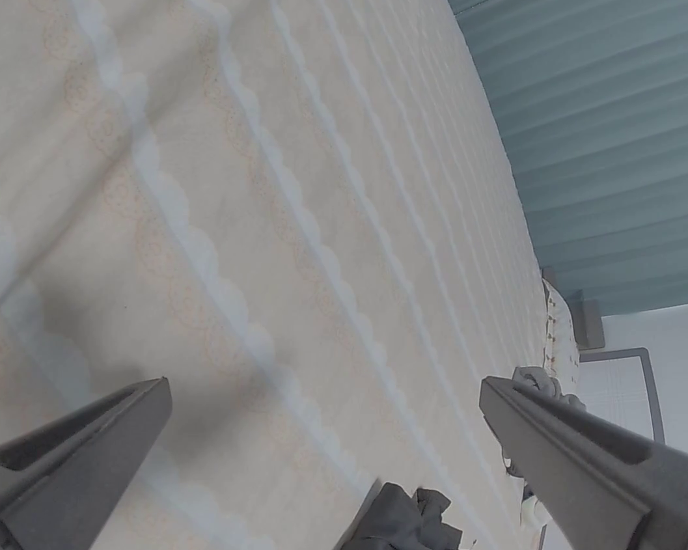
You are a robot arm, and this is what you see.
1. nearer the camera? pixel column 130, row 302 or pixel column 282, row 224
pixel column 130, row 302
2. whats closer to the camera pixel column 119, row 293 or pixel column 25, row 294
pixel column 25, row 294
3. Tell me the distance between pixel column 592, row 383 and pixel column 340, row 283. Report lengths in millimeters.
1632
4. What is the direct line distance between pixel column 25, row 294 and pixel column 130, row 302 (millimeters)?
41
